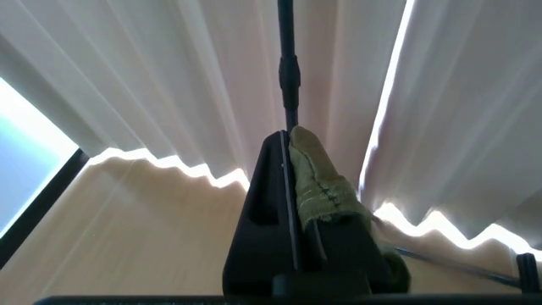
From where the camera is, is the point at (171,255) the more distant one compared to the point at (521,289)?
yes
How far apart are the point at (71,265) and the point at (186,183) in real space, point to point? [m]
approximately 0.582 m
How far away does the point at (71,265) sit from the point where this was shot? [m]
approximately 1.179 m
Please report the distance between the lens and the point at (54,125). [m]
approximately 1.335 m
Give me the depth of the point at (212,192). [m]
approximately 1.270 m
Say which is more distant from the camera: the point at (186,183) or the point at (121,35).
the point at (186,183)
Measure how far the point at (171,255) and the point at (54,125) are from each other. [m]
approximately 0.857 m
